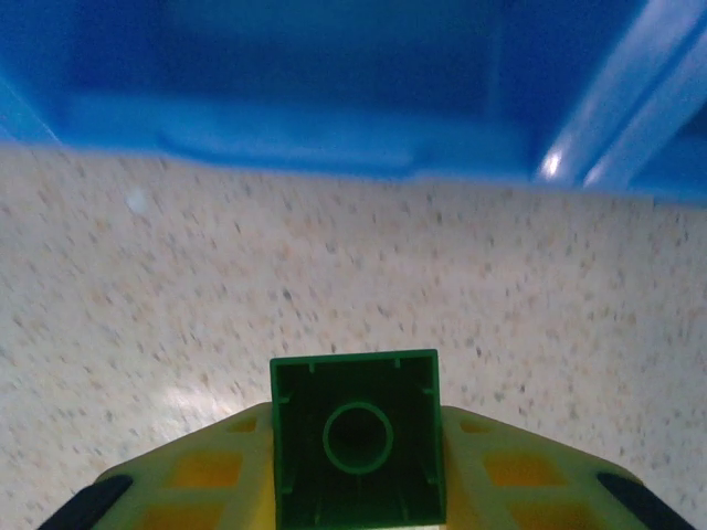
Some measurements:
How far apart, point to point, are the spot at pixel (52, 157) and the spot at pixel (603, 421), in inches? Leave out the unit.
9.9
From the camera, how far is the spot at pixel (507, 264), in inches? Leave out the unit.
6.8
Would you say the spot at pixel (603, 421) sits under 10 inches away from the camera?
yes
Which is at a greater distance from the camera, the spot at pixel (340, 405) or the spot at pixel (317, 252)?
spot at pixel (317, 252)
Are the camera and the spot at pixel (52, 157) separated by more than 3 inches?
yes
In this photo, does the spot at pixel (228, 321) lie less than 17 inches from the point the shot was taken from?
yes
What's the distance from my viewpoint to the spot at pixel (614, 417), in inches? Leave out the unit.
7.0
